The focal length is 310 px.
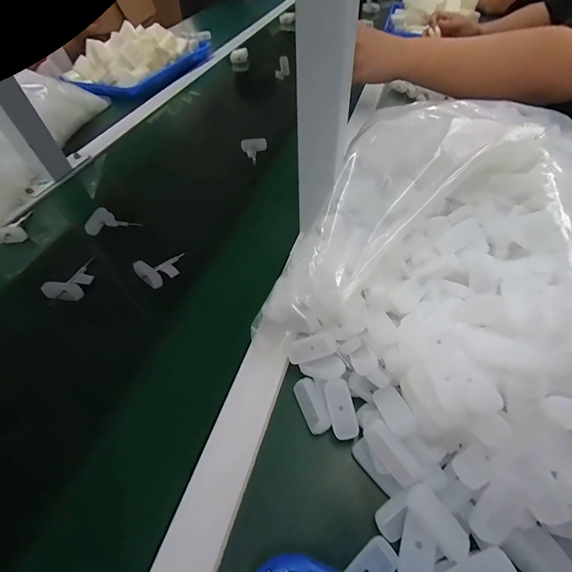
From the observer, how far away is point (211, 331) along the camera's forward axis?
588 millimetres

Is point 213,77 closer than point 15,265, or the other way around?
point 15,265

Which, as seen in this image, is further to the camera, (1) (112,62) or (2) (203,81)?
(2) (203,81)

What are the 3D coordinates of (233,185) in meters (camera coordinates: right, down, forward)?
(-0.156, -0.296, 0.929)

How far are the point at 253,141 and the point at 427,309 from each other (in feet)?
1.325

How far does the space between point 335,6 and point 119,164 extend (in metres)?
0.699

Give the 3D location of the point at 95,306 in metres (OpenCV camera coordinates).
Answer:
(-0.288, 0.032, 0.474)

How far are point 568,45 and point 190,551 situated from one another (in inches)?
31.02

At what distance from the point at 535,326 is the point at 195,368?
474 mm

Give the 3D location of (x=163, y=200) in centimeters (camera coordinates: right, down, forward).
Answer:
(-32.4, -22.5, 82.9)

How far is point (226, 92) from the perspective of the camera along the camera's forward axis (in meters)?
0.840

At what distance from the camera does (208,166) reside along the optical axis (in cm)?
89.1

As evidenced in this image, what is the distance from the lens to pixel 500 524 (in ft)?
0.621

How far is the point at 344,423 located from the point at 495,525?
0.341ft

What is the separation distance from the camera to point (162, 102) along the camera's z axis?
770 mm

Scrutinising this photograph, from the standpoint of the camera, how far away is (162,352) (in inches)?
20.30

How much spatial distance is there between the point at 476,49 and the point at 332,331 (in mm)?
508

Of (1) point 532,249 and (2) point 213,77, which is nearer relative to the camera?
(1) point 532,249

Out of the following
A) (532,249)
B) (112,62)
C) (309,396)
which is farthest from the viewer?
(112,62)

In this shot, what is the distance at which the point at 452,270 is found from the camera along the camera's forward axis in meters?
0.288

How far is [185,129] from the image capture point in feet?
2.746

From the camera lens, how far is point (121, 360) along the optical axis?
0.459 m

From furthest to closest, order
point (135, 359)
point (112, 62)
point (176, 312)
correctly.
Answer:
point (112, 62) → point (176, 312) → point (135, 359)
